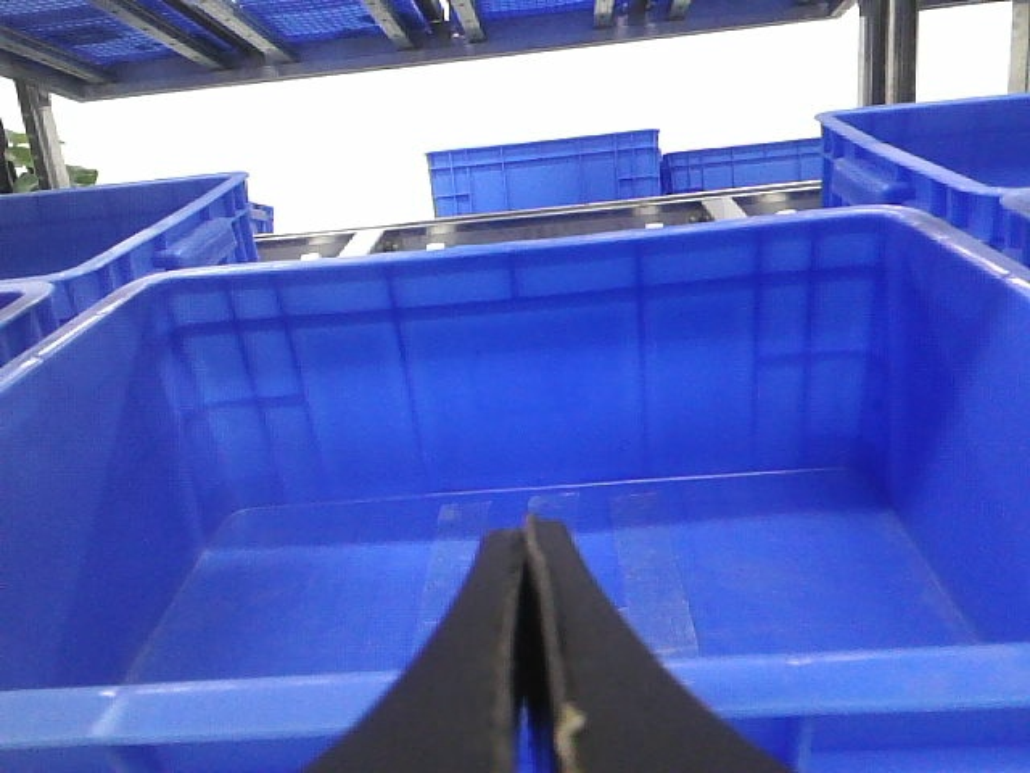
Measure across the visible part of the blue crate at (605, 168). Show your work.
Real size ≈ 42.8 cm
Edges: (431, 185), (659, 162)
Apparent size = √((659 - 431)² + (185 - 162)²) = 229 px
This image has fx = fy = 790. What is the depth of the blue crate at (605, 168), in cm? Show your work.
Distance from the camera = focal length × real size / apparent size = 790 × 42.8 / 229 = 147.7 cm
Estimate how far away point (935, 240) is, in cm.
37.5
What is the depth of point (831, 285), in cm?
43.8
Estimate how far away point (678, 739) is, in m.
0.065
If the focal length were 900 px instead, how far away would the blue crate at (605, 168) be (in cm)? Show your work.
Distance from the camera = focal length × real size / apparent size = 900 × 42.8 / 229 = 168.2 cm
